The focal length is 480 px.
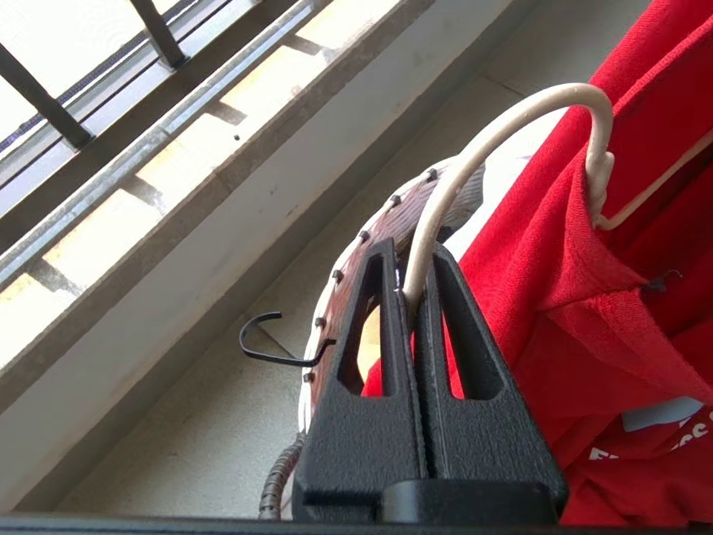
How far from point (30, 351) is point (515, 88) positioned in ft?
2.687

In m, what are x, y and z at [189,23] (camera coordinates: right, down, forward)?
(-0.185, -0.272, 0.541)

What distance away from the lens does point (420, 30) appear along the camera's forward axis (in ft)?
2.209

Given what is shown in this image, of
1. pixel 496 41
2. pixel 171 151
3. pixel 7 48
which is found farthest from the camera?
pixel 496 41

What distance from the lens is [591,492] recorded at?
0.272 meters

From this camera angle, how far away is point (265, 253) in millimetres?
685

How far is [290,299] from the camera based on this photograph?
2.522 feet

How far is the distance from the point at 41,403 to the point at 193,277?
21.1 centimetres

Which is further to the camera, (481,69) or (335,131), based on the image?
(481,69)

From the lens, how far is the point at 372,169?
78.0cm

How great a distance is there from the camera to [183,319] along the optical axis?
629 mm

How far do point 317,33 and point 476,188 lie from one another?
0.314 m

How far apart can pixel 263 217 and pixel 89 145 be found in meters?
0.213

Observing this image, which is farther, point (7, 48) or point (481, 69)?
point (481, 69)

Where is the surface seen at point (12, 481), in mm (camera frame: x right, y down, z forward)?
(-398, 247, 558)

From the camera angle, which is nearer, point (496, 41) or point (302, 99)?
point (302, 99)

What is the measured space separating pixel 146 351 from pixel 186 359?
0.300ft

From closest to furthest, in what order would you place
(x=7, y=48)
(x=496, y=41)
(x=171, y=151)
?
1. (x=7, y=48)
2. (x=171, y=151)
3. (x=496, y=41)

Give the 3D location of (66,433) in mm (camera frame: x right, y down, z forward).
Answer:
(-349, 200, 582)

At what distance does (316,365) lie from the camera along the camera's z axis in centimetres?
37.7

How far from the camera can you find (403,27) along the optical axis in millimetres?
635

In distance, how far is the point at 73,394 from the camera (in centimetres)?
55.4

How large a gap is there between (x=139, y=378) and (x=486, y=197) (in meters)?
0.491
